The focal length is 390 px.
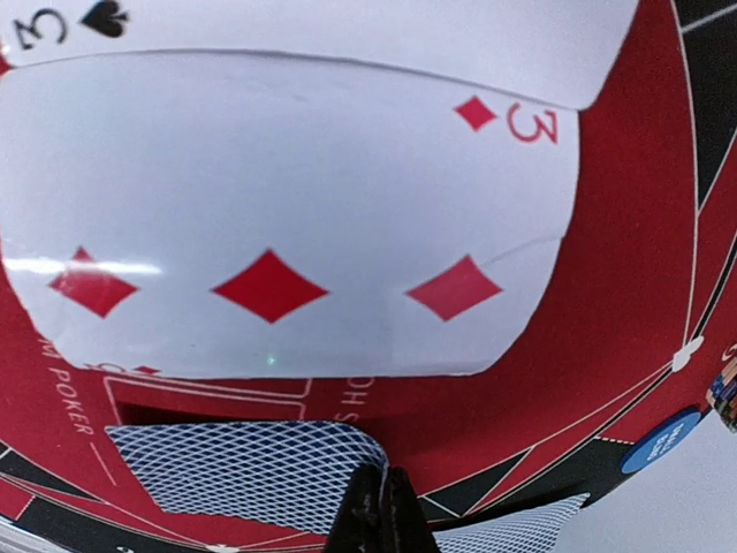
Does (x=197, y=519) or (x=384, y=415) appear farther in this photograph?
(x=197, y=519)

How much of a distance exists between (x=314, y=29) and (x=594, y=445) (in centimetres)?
15.9

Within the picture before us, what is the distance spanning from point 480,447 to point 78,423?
0.113 meters

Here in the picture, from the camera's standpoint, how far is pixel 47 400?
7.1 cm

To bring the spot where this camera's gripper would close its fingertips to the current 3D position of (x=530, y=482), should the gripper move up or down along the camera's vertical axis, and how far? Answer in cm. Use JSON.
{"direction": "down", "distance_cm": 2.9}

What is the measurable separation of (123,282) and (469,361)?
2.39 inches

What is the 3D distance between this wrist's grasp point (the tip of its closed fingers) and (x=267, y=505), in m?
0.038

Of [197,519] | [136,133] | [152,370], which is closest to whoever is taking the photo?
[136,133]

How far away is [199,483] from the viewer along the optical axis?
9.3cm

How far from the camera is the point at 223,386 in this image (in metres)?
0.074

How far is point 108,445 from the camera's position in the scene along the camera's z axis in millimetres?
83

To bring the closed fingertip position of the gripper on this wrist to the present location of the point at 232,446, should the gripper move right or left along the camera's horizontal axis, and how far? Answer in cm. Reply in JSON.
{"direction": "left", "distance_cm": 3.6}

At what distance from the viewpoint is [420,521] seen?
66mm

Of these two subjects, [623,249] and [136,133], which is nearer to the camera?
[136,133]

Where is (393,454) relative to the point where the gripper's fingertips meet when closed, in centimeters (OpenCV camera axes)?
(0.4, -0.5, 0.7)

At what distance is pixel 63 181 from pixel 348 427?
74 millimetres

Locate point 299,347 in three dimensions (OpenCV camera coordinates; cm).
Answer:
(-1.2, 1.2, 6.1)

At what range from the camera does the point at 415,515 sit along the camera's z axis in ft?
0.221

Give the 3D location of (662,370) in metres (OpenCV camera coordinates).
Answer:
(0.097, 0.033, 0.105)

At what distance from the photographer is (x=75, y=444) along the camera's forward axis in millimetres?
82

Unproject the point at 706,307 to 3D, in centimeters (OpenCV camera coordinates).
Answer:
(10.2, 1.0, 9.0)

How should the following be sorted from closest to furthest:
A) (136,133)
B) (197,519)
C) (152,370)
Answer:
(136,133) → (152,370) → (197,519)

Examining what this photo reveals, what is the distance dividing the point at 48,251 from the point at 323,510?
0.334ft

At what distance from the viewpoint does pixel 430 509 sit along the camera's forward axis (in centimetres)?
13.1

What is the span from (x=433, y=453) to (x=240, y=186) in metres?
0.090

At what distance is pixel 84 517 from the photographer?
0.375 ft

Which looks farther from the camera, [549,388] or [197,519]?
[197,519]
